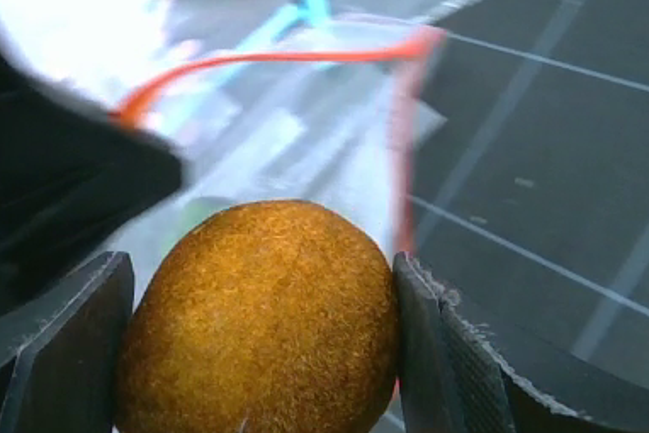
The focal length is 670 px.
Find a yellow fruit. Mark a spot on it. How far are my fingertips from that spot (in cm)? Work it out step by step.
Where the fingertips would meet: pixel (260, 276), depth ≈ 14.9 cm
Yellow fruit: pixel (257, 371), depth ≈ 11.6 cm
Forward = object depth - fingertip depth = 11.6 - 14.9 = -3.3 cm
Right of the fingertips ≈ 0.0 cm
Down from the fingertips ≈ 1.3 cm
Distance = √(forward² + right² + down²) = √((-3.3)² + 0.0² + 1.3²) = 3.5 cm
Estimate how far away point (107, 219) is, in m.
0.208
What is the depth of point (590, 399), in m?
0.072
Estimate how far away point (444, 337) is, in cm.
10.8
